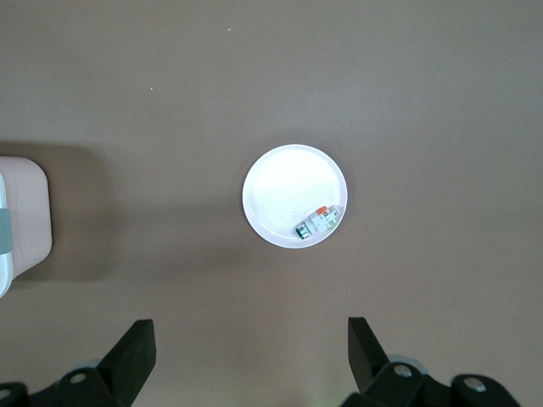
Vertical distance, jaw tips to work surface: 439 mm
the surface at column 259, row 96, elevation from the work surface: 0 mm
